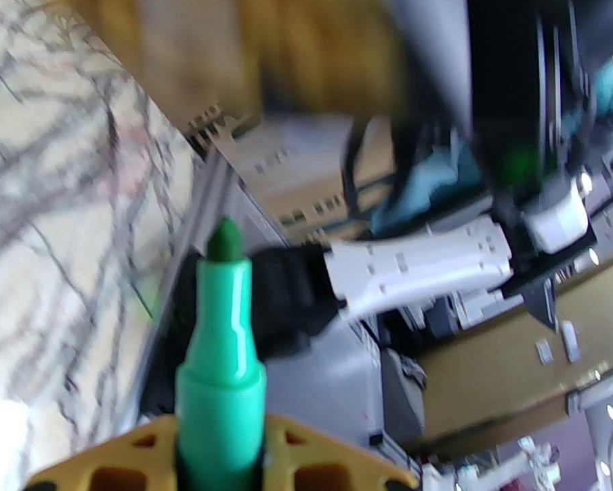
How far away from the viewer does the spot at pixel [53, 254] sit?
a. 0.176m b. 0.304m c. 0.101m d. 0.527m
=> b. 0.304m
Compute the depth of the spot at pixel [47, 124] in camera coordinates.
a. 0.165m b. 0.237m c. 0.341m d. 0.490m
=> c. 0.341m
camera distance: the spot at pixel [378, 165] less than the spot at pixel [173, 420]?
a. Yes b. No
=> b. No
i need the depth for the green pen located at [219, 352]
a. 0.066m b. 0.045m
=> a. 0.066m
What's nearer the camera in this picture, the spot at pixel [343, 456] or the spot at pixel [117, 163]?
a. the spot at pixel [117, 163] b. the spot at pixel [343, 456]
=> b. the spot at pixel [343, 456]
